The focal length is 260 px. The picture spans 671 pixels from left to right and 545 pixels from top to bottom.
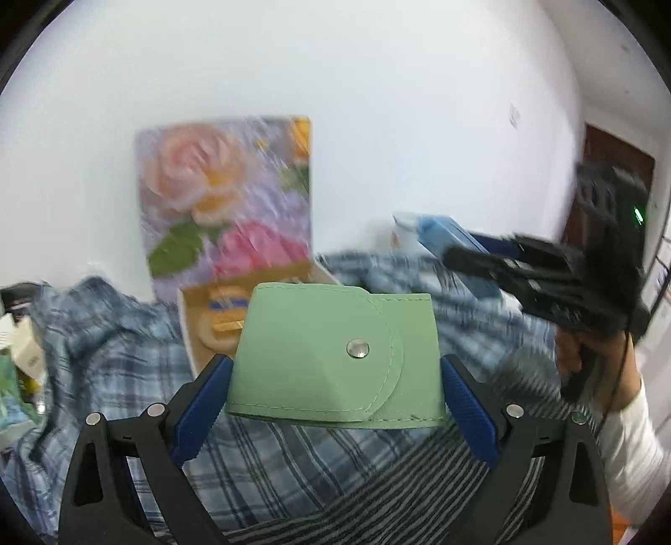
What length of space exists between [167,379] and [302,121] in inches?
17.44

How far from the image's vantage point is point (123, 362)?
0.235 metres

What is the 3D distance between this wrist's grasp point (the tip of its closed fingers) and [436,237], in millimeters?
106

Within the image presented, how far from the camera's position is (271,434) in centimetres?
22.9

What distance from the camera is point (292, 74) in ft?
1.118

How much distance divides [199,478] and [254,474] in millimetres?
57

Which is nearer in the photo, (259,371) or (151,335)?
(259,371)

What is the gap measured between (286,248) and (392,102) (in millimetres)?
407

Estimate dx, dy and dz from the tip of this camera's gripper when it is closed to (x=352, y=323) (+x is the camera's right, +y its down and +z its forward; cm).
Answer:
(0.8, -1.6, -1.4)

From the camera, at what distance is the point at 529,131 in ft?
2.696

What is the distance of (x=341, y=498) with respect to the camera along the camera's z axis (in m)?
0.169

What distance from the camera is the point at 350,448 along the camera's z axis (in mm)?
226

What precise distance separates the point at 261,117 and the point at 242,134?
4.4 cm

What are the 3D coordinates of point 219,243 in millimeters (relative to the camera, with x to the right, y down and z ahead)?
(-188, -64, 385)

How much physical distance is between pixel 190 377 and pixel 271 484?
16.8cm

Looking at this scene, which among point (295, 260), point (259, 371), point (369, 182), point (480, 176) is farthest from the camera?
point (480, 176)

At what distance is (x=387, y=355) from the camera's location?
0.351 ft

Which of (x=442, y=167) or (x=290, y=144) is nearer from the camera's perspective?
(x=290, y=144)

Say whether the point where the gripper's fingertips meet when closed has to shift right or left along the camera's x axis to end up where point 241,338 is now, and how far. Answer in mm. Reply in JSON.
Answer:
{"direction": "left", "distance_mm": 44}

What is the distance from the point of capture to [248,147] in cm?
35.3

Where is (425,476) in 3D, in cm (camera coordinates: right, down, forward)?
(8.8, 18.8, 18.7)

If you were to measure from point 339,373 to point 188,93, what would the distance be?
442 millimetres

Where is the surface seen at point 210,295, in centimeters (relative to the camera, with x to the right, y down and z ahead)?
(-18.0, 1.9, 34.3)

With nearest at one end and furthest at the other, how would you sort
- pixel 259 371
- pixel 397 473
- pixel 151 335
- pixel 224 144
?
pixel 259 371
pixel 397 473
pixel 151 335
pixel 224 144

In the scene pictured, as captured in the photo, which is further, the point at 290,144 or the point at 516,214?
the point at 516,214

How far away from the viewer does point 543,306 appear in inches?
4.41

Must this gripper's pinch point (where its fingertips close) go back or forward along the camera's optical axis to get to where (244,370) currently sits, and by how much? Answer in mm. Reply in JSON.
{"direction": "back", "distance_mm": 27}
